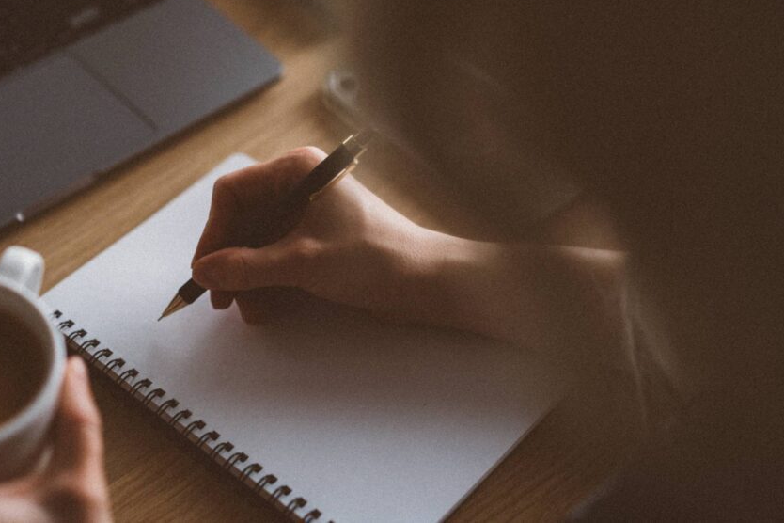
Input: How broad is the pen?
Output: Approx. 0.9 cm
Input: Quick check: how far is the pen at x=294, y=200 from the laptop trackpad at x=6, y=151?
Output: Approx. 16.8 cm
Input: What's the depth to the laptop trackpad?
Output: Approx. 78.2 cm
